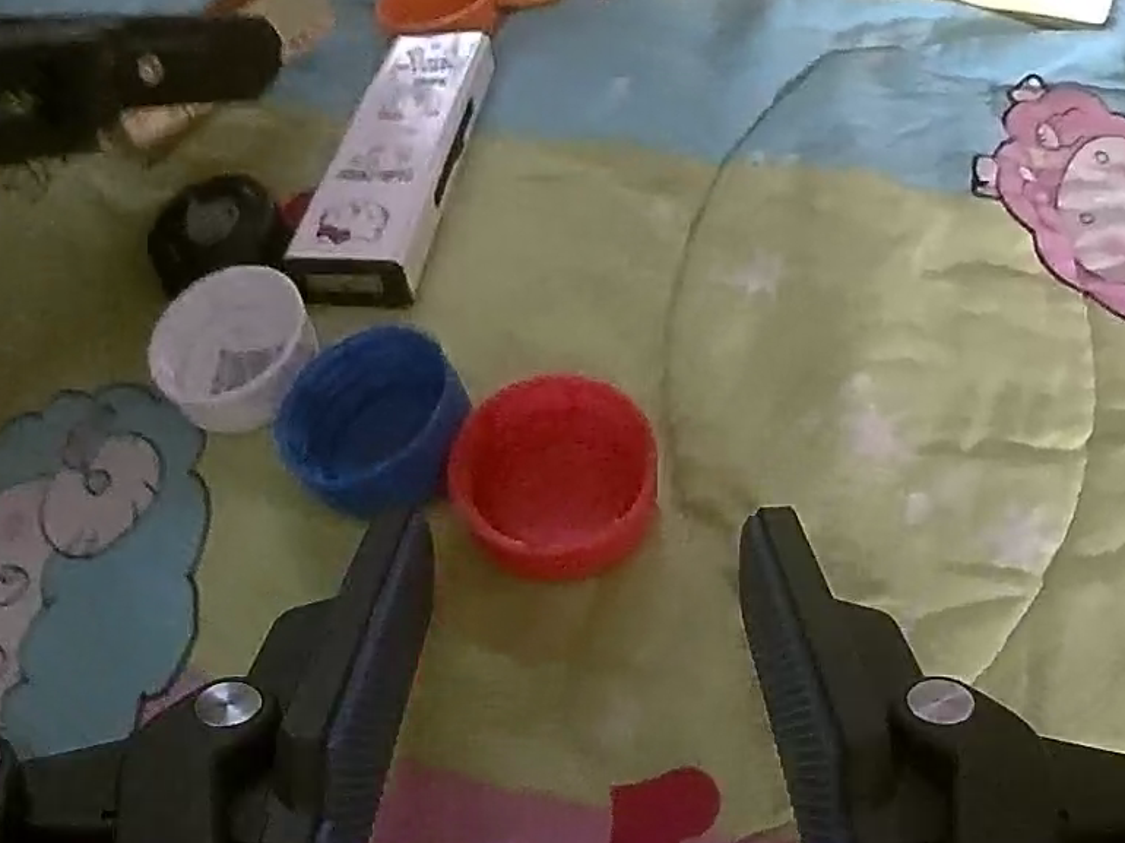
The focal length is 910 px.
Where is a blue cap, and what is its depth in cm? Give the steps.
Pixel: (373, 415)
Edge pixels: (336, 510), (406, 324)
Size in pixels = √((406 − 336)² + (510 − 324)²) = 199 px
True size ≈ 3.2 cm
Distance from the camera = focal length × true size ÷ size in pixels = 910 × 3.2 ÷ 199 = 14.6 cm
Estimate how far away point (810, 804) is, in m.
0.075
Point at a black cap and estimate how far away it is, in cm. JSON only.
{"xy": [212, 225], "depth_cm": 16.8}
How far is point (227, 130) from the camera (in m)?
0.207
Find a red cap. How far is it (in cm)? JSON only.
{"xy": [555, 474], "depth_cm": 13.5}
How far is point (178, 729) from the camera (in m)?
0.069
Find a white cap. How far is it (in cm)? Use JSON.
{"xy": [231, 349], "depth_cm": 15.8}
